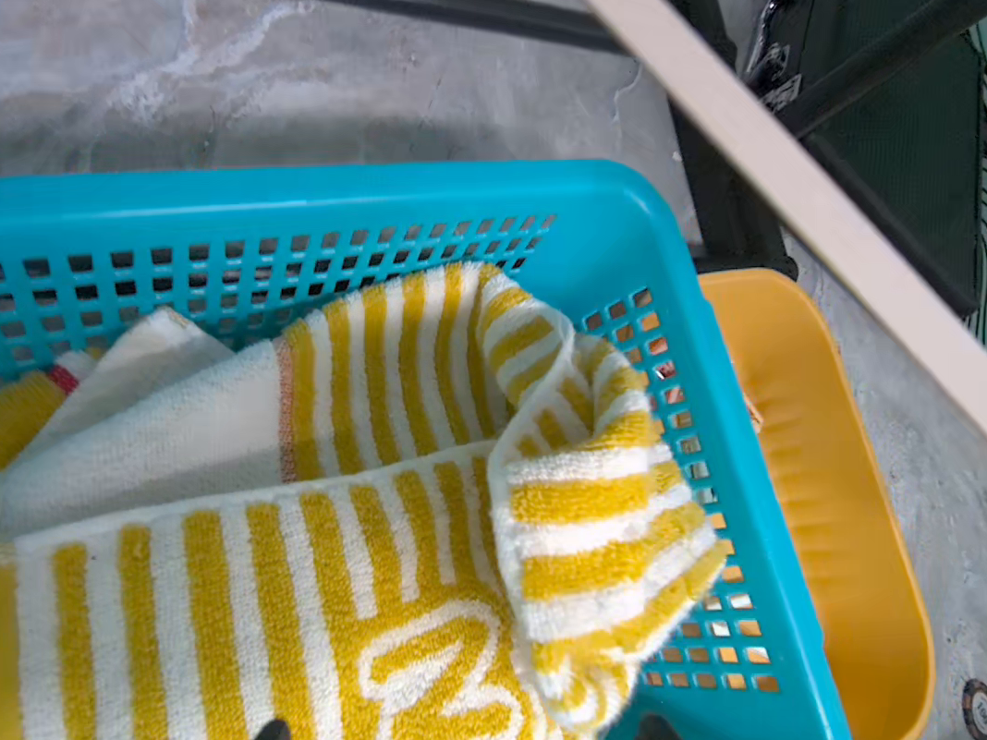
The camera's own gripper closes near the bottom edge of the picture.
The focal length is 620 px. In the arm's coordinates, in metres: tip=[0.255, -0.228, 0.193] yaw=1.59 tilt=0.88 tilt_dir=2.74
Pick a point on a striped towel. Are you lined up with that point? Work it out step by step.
Striped towel: pixel (261, 588)
Spot straight below the gripper: (337, 682)
Offset right in the picture ≈ -0.020 m
Offset up in the picture ≈ 0.021 m
Picture right, in the arm's axes = (cos(yaw), sin(yaw)) = (cos(1.59), sin(1.59)) = (-0.019, 1.000)
Picture up, in the arm's axes = (-sin(yaw), cos(yaw)) = (-1.000, -0.019)
Move = offset right × picture right + offset up × picture up = -0.020 × (-0.019, 1.000) + 0.021 × (-1.000, -0.019) = (-0.021, -0.020) m
New position = tip + move = (0.255, -0.228) + (-0.021, -0.020) = (0.234, -0.248) m
Length of the move = √((-0.021)² + (-0.020)²) = 0.029 m
Lined up (within 0.02 m)? 0.029 ≥ 0.02, so no
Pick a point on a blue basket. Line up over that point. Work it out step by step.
Blue basket: pixel (164, 202)
Spot straight below the gripper: (337, 682)
Offset right in the picture ≈ -0.055 m
Offset up in the picture ≈ 0.117 m
Picture right, in the arm's axes = (cos(yaw), sin(yaw)) = (cos(1.59), sin(1.59)) = (-0.019, 1.000)
Picture up, in the arm's axes = (-sin(yaw), cos(yaw)) = (-1.000, -0.019)
Move = offset right × picture right + offset up × picture up = -0.055 × (-0.019, 1.000) + 0.117 × (-1.000, -0.019) = (-0.116, -0.057) m
New position = tip + move = (0.255, -0.228) + (-0.116, -0.057) = (0.139, -0.285) m
Length of the move = √((-0.116)² + (-0.057)²) = 0.129 m
Already lined up (within 0.02 m)? 0.129 ≥ 0.02, so no
